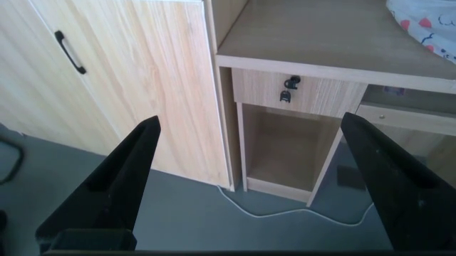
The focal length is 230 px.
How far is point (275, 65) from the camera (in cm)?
48.7
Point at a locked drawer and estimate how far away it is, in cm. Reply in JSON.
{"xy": [311, 95], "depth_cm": 53.8}
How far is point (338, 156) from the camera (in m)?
1.10
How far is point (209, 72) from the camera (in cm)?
54.8
